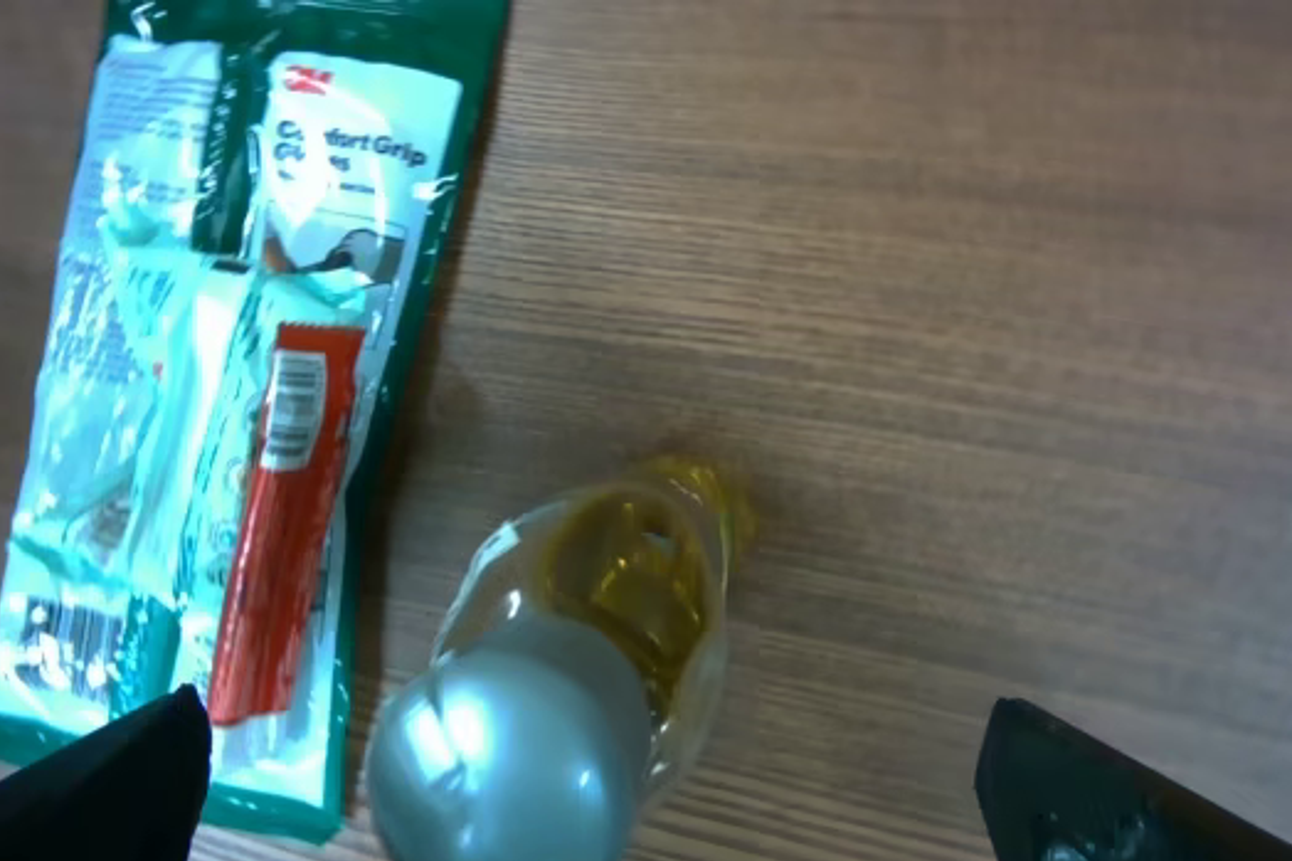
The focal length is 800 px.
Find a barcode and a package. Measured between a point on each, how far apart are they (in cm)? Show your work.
Barcode: pixel (297, 393), depth ≈ 21.3 cm
Package: pixel (287, 109), depth ≈ 24.8 cm
Difference in the image plane ≈ 9.2 cm
Depth difference = 24.8 - 21.3 = 3.5 cm
Straight-line distance = √(difference in the image plane² + depth difference²) = √(9.2² + 3.5²) = 9.8 cm
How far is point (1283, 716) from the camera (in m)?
0.215
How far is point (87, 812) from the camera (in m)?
0.073
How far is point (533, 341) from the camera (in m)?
0.252
